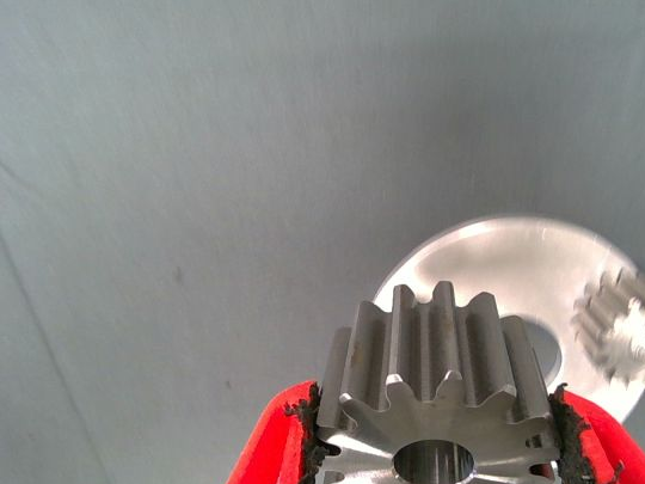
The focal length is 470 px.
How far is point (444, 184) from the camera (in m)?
0.19
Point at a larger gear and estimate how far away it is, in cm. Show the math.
Pixel: (438, 410)
Endpoints: (320, 405), (548, 405)
Size in pixels = 548 - 320 = 228 px
Actual size: about 4.2 cm
Depth = focal length * actual size / size in pixels = 470 * 4.2 / 228 = 8.7 cm
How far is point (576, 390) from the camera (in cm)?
22.4
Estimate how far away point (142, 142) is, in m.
0.18
